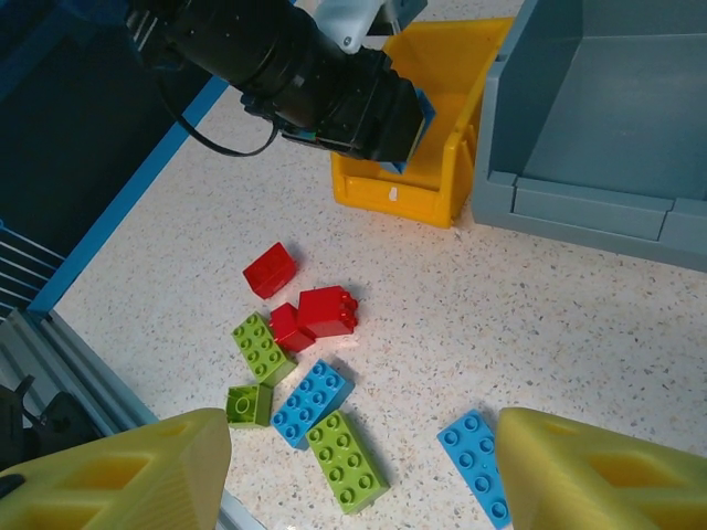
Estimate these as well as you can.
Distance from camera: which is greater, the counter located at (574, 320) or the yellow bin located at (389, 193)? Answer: yellow bin
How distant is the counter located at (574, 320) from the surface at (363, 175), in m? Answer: 0.226
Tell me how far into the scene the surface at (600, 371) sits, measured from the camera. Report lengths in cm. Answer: 28.1
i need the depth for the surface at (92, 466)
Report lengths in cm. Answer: 6.9
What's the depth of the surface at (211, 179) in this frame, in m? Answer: 0.559
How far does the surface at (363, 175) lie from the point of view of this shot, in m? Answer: 0.419
